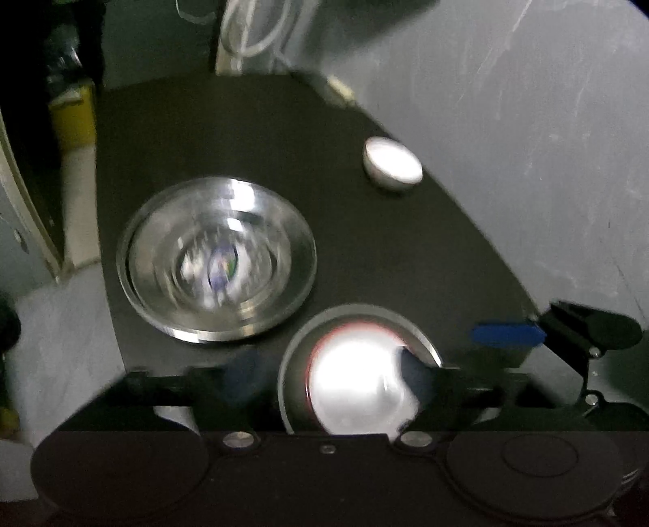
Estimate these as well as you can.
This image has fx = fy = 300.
**Question:** In this picture, how far from the camera is pixel (399, 132) in cm? Answer in a sentence.
**Answer:** The estimated depth of pixel (399, 132) from the camera is 49 centimetres.

**Question:** Is the gap between the camera and pixel (209, 275) smaller than 18 centimetres?
**Answer:** no

**Question:** In three-dimensional space, how far apart are pixel (243, 83) and pixel (320, 73) in cm? Answer in a sentence.
**Answer:** Pixel (320, 73) lies at a distance from pixel (243, 83) of about 20 centimetres.

**Question:** At what distance from the camera does pixel (292, 129) appear in cm? Answer in a sentence.
**Answer:** Pixel (292, 129) appears at a camera distance of 41 centimetres.

**Question:** Tell me the distance from the viewpoint to pixel (489, 222). Use cm. Answer in a sentence.
**Answer:** The estimated depth of pixel (489, 222) from the camera is 41 centimetres.

**Question:** Give an estimate of the distance between pixel (292, 129) and pixel (489, 222). Use cm. Answer in a sentence.
**Answer:** The distance of pixel (292, 129) from pixel (489, 222) is about 33 centimetres.

**Question:** I'm trying to figure out if pixel (320, 73) or pixel (243, 83) is closer to the camera. Which? Answer in a sentence.
**Answer:** Of pixel (320, 73) and pixel (243, 83), nearest the camera position is pixel (243, 83).

